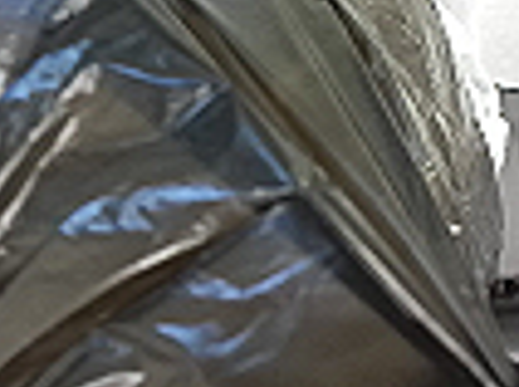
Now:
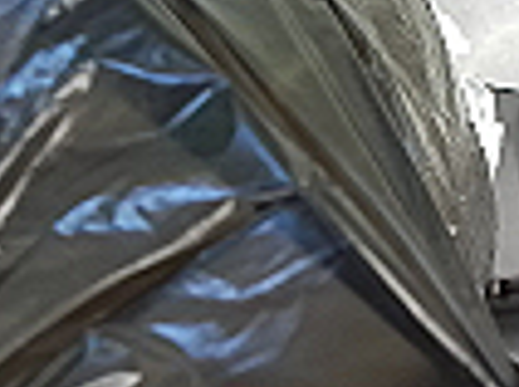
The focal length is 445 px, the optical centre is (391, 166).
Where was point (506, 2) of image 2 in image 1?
[511, 2]
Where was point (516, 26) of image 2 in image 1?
out of view
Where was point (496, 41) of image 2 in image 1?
[501, 41]
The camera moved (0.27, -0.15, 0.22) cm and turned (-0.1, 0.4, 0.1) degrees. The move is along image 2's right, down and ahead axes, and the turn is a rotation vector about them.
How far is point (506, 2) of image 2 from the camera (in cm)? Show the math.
Same point in image 1: (511, 2)
Lens distortion: small
With the camera's turn undone = (511, 2) rotated by (0.1, -0.4, -0.1) degrees = (507, 1)
Disparity in x = 507 - 506 = 1 px, too small to triangulate
Depth by eye ≈ 87.7 cm
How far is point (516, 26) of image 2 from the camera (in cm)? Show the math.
Same point in image 1: out of view, so can't triangulate
Depth by eye ≈ 88.5 cm
